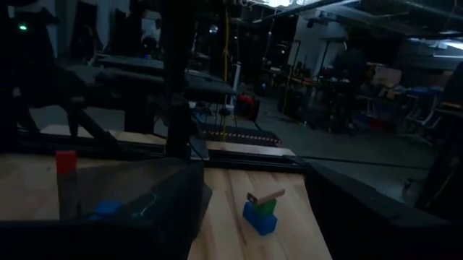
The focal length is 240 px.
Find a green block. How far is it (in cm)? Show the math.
Location: (264, 209)
Endpoints: (257, 211), (275, 205)
Size in the image = √((275 - 257)² + (211 - 205)²) = 19 px
Actual size ≈ 3.3 cm
Depth = focal length × actual size / size in the image = 240 × 3.3 / 19 = 41.7 cm
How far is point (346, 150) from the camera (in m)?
3.624
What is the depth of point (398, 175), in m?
3.048
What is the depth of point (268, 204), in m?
0.413
